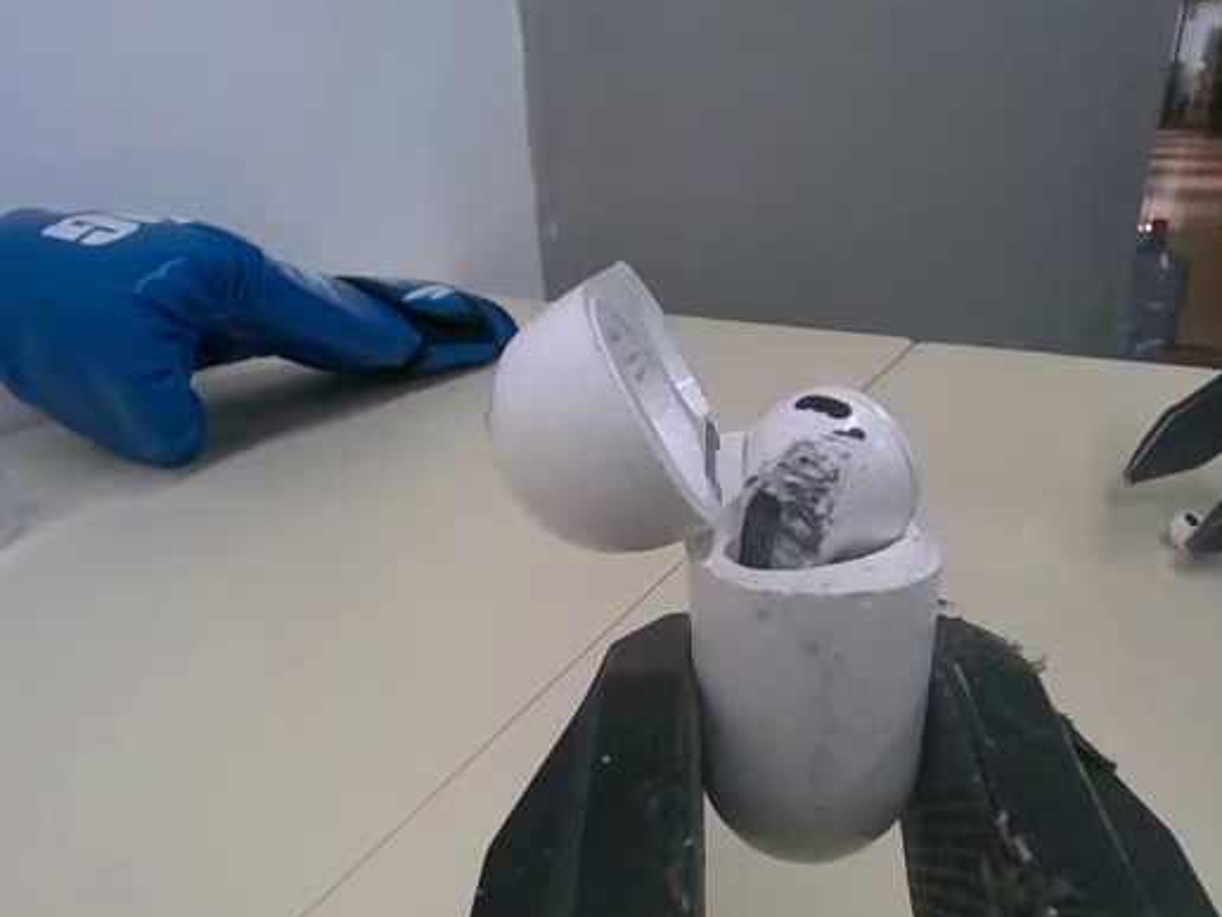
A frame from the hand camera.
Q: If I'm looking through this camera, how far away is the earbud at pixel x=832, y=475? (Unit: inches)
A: Roughly 2.7 in.
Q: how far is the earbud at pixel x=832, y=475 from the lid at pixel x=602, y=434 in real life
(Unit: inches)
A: Somewhere around 0.7 in.
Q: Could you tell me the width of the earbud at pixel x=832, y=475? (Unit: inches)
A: Just about 0.5 in.
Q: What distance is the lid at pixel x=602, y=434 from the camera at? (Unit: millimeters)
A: Approximately 66 mm.
